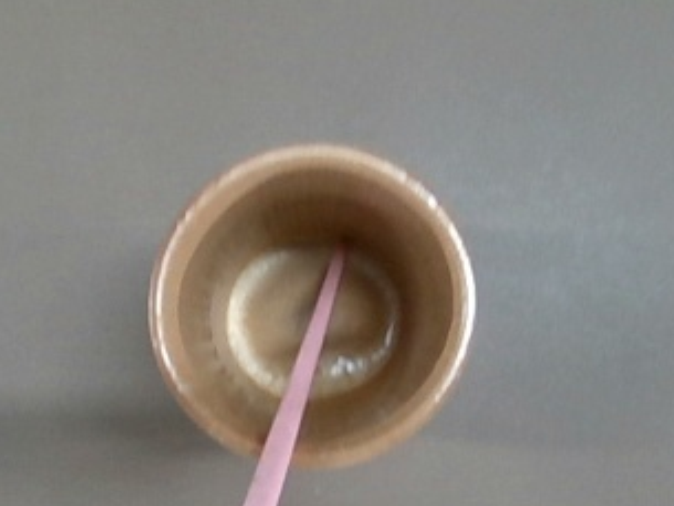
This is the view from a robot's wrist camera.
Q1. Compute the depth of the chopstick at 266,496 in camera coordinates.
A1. The camera sees the chopstick at 266,496 at a depth of 17.8 cm.

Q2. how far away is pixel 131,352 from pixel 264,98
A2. The vector from pixel 264,98 to pixel 131,352 has a length of 11.2 cm.

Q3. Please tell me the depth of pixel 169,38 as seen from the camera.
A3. Pixel 169,38 has a depth from the camera of 34.4 cm.

